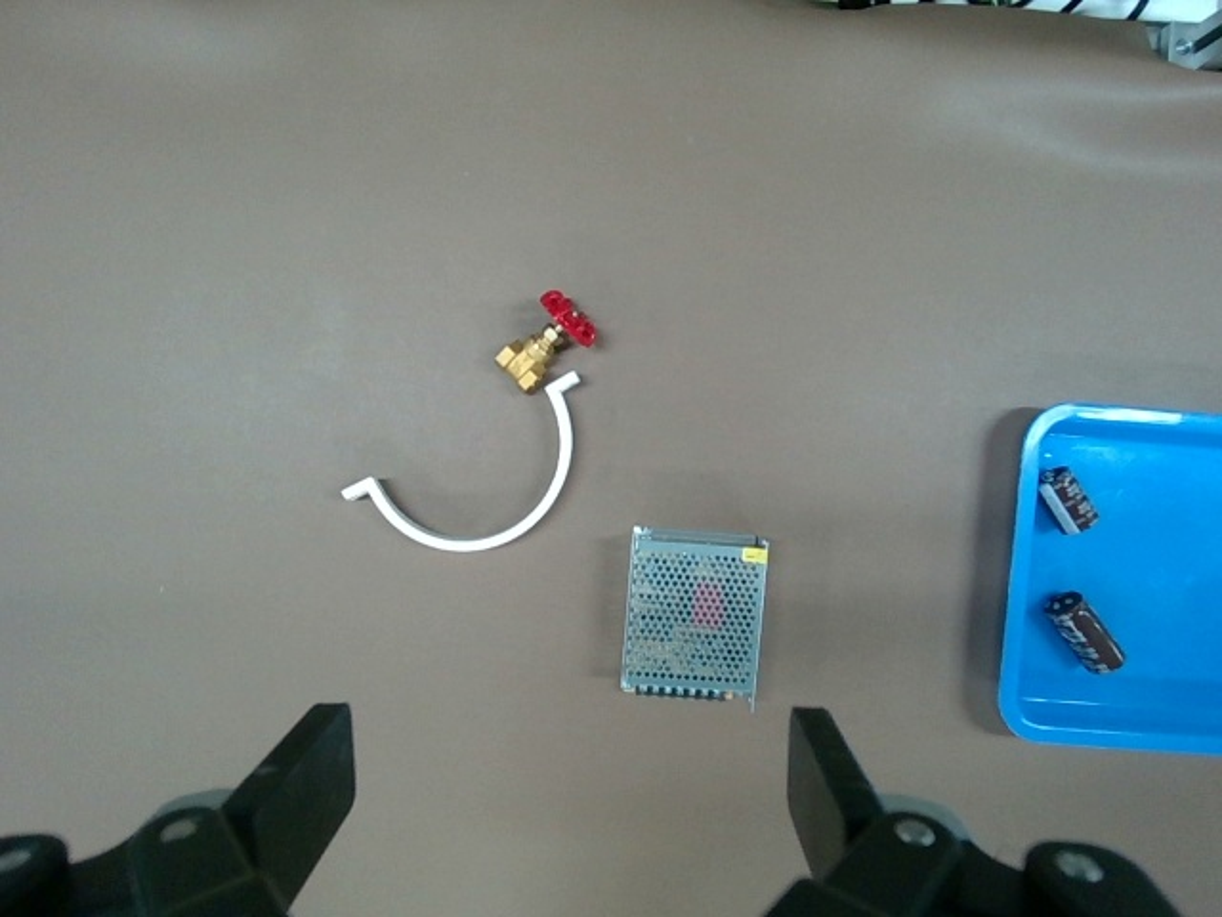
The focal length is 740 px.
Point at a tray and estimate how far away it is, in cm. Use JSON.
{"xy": [1020, 574], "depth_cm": 55.8}
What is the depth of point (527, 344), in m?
0.553
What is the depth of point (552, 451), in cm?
58.0
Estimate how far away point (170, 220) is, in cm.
56.7
